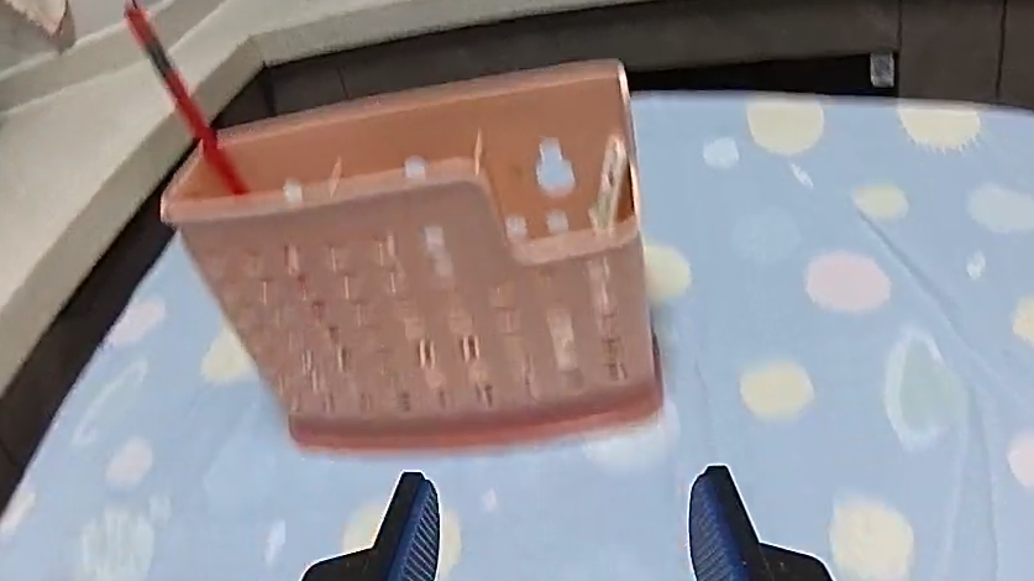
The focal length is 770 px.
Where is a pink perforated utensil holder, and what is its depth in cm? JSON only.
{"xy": [410, 270], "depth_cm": 28.0}
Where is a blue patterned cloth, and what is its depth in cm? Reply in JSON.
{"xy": [945, 359], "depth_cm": 33.5}
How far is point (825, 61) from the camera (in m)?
0.725
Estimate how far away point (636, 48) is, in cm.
73.8
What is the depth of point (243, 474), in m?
0.356
